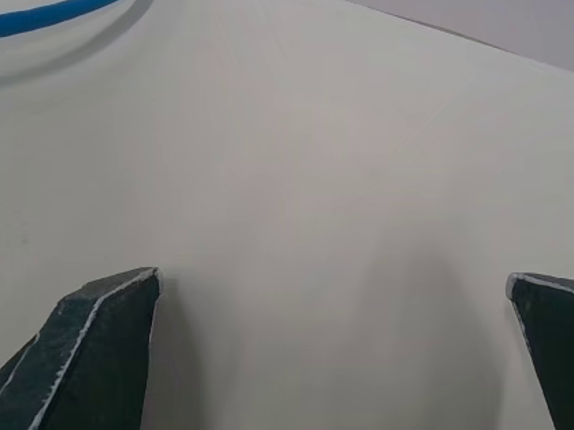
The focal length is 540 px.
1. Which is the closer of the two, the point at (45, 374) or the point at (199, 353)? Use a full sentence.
Comparing the point at (45, 374) and the point at (199, 353), the smaller distance from the camera belongs to the point at (45, 374).
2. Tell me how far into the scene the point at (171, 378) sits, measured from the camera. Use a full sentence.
From the lens, the point at (171, 378) is about 9.4 centimetres away.
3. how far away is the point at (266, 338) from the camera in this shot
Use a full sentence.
The estimated depth of the point at (266, 338) from the camera is 10.1 centimetres.
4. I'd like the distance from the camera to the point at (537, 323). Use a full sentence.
The point at (537, 323) has a depth from the camera of 9.0 centimetres.
